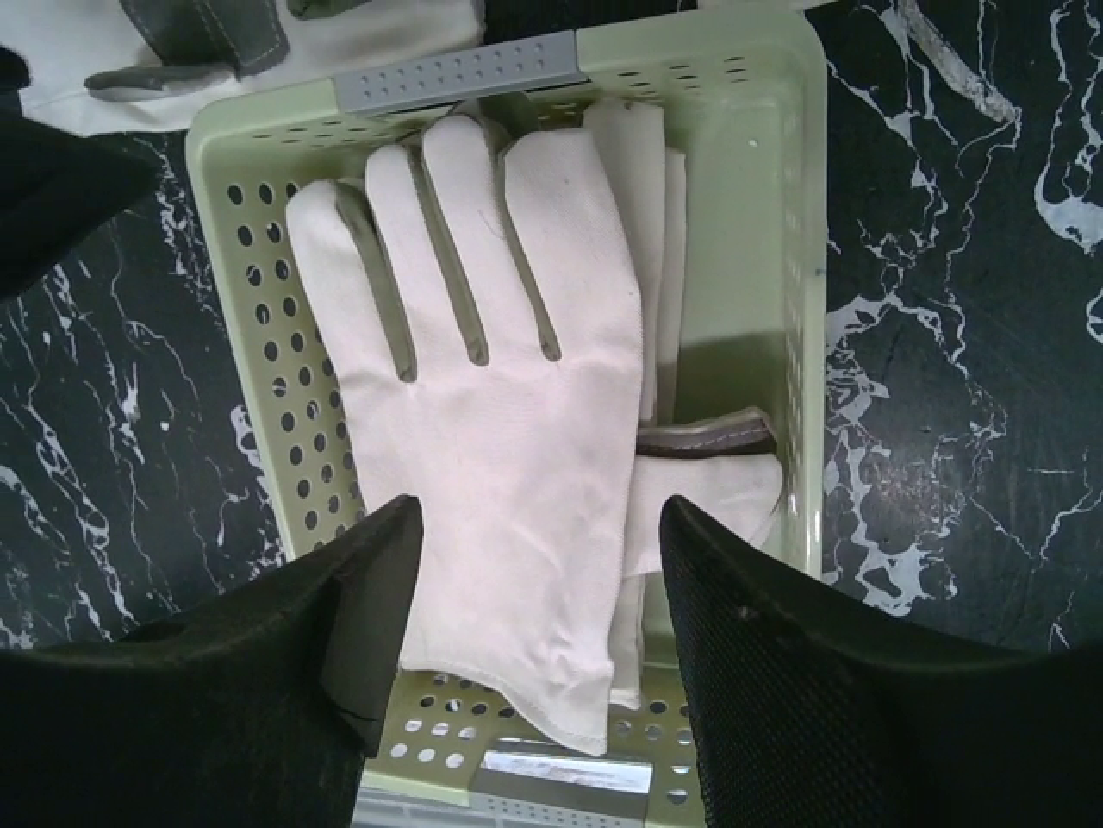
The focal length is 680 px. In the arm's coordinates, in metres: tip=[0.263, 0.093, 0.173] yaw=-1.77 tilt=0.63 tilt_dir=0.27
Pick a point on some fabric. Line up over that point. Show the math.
Fabric: pixel (510, 447)
Going straight down, the gripper lands at: (637, 391)
Gap right in the image ≈ -0.056 m
Gap up in the image ≈ -0.033 m
Image right, in the arm's axes = (cos(yaw), sin(yaw)) = (cos(-1.77), sin(-1.77)) = (-0.198, -0.980)
Image up, in the arm's axes = (-sin(yaw), cos(yaw)) = (0.980, -0.198)
Move = gap right × image right + gap up × image up = -0.056 × (-0.198, -0.980) + (-0.033) × (0.980, -0.198) = (-0.021, 0.061) m
New position = tip + move = (0.263, 0.093) + (-0.021, 0.061) = (0.242, 0.154) m
Distance to move = √((-0.021)² + 0.061²) = 0.065 m
Lined up to begin with (within 0.02 m)? 0.065 ≥ 0.02, so no
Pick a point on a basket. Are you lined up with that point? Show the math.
Basket: pixel (736, 76)
Going straight down, the gripper lands at: (637, 391)
Gap right in the image ≈ 0.026 m
Gap up in the image ≈ 0.103 m
Image right, in the arm's axes = (cos(yaw), sin(yaw)) = (cos(-1.77), sin(-1.77)) = (-0.198, -0.980)
Image up, in the arm's axes = (-sin(yaw), cos(yaw)) = (0.980, -0.198)
Move = gap right × image right + gap up × image up = 0.026 × (-0.198, -0.980) + 0.103 × (0.980, -0.198) = (0.096, -0.046) m
New position = tip + move = (0.263, 0.093) + (0.096, -0.046) = (0.359, 0.047) m
Distance to move = √(0.096² + (-0.046)²) = 0.106 m
Lined up (within 0.02 m)? 0.106 ≥ 0.02, so no
